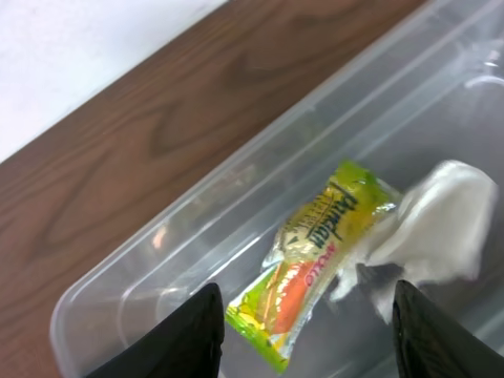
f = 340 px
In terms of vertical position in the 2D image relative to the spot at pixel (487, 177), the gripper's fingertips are further down.
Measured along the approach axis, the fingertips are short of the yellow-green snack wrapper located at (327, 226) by 4.4 inches.
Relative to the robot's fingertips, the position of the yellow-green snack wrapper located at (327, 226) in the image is higher.
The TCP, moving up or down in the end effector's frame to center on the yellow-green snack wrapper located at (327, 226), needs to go 1.5 inches down.
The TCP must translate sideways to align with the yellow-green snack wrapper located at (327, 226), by 0.6 inches to the right.
